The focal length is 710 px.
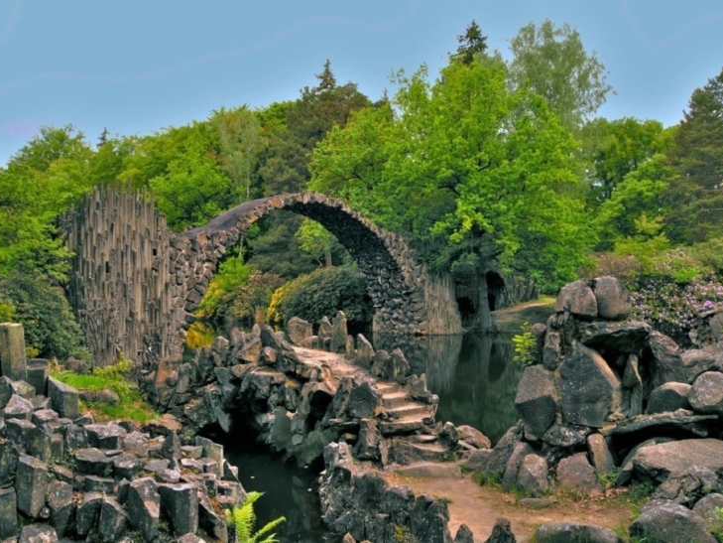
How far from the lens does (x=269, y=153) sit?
3810 centimetres

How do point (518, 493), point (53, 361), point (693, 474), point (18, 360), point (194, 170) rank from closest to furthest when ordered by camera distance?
point (18, 360)
point (693, 474)
point (518, 493)
point (53, 361)
point (194, 170)

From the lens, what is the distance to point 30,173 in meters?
13.4

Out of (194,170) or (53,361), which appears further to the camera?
(194,170)

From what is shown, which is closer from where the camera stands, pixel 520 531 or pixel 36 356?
pixel 520 531

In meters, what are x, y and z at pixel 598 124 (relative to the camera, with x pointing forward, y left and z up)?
(35.63, -11.80, 7.31)

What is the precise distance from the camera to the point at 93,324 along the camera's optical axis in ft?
50.0

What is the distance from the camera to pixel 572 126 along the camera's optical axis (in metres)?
32.8

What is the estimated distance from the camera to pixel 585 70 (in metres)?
33.2

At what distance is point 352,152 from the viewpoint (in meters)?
27.7

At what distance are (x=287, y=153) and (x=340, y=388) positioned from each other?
26.8 meters

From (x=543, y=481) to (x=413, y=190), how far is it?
18874 mm

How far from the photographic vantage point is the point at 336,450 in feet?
31.6

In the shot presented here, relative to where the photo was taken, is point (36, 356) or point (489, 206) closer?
point (36, 356)

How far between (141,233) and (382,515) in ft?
33.9

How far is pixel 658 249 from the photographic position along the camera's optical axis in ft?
77.4

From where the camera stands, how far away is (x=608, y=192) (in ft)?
128

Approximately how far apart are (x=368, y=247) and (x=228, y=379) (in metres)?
15.2

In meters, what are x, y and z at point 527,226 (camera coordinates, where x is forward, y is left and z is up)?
(24.55, -5.69, 1.53)

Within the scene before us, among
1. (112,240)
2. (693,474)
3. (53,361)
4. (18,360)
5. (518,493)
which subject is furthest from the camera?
(112,240)

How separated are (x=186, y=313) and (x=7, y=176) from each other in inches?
243

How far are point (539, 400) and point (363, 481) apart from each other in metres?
2.34

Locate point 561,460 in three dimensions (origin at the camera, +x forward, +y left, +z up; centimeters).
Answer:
(850, -238, -224)
